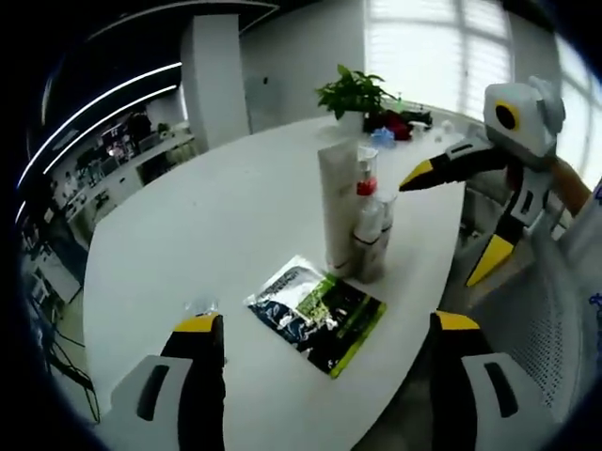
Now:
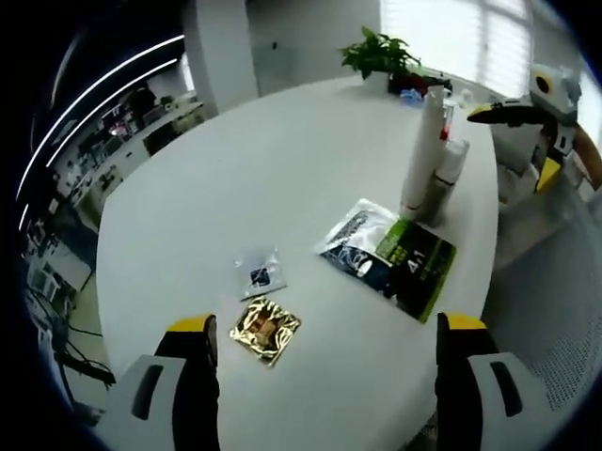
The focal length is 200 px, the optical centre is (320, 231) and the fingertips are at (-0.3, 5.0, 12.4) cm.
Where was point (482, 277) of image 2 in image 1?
[414, 334]
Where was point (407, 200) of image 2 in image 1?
[332, 259]
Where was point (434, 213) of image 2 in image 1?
[361, 270]
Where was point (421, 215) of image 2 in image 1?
[348, 273]
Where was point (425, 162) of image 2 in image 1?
[340, 222]
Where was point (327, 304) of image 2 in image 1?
[249, 351]
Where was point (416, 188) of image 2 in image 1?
[336, 248]
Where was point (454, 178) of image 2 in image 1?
[376, 236]
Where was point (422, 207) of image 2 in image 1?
[346, 265]
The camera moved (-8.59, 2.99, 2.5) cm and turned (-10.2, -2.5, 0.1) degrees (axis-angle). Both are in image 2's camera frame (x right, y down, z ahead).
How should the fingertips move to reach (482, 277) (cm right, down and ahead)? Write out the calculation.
Same point in image 1: (414, 334)
Lens distortion: too large to triangulate
Depth ≈ 19.5 cm
Right of the camera ≈ 21.5 cm
Down from the camera ≈ 6.1 cm
From the fingertips = (right, down, depth) - fingertips = (21.5, 6.1, 19.5) - (-0.3, 5.0, 12.4) = (21.8, 1.1, 7.1) cm
If I closed now, would that point be between the fingertips? no
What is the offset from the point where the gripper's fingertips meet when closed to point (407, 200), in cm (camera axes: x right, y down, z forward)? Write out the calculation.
Same point in image 1: (332, 259)
Lens distortion: too large to triangulate
Depth ≈ 23.3 cm
Right of the camera ≈ 11.0 cm
Down from the camera ≈ -3.9 cm
From the fingertips = (right, down, depth) - fingertips = (11.0, -3.9, 23.3) - (-0.3, 5.0, 12.4) = (11.3, -8.9, 10.9) cm
If I closed now, would that point be between the fingertips? no
